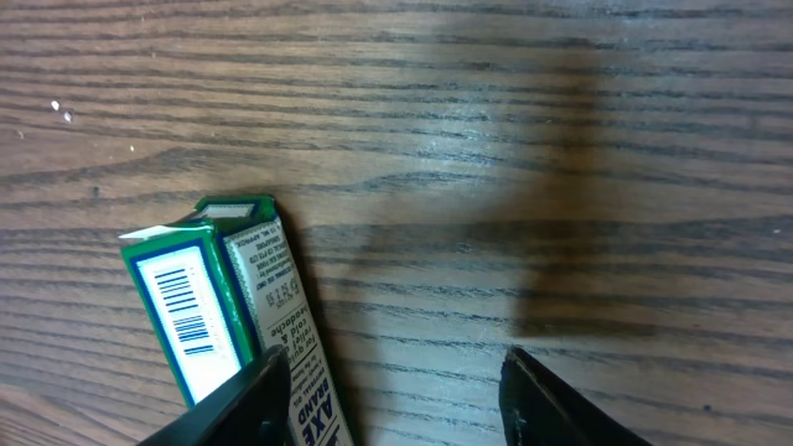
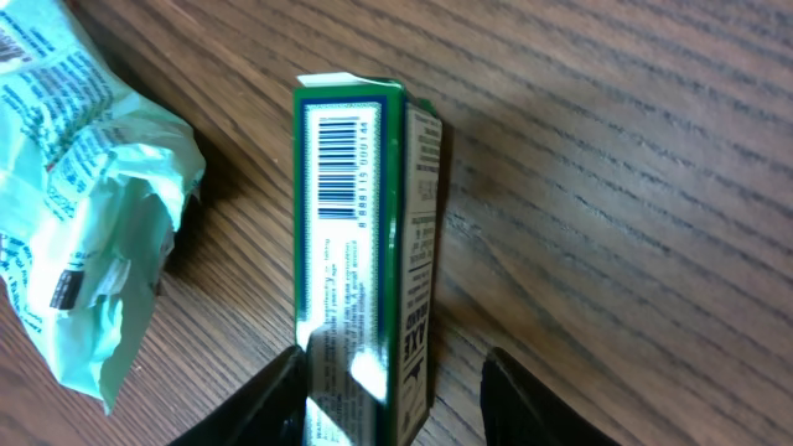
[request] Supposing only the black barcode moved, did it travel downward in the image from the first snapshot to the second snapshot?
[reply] no
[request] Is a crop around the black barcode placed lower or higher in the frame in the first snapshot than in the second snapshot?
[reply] lower
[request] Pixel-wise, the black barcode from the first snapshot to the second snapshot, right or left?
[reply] right
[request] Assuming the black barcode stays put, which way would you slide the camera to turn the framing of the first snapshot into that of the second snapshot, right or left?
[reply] left
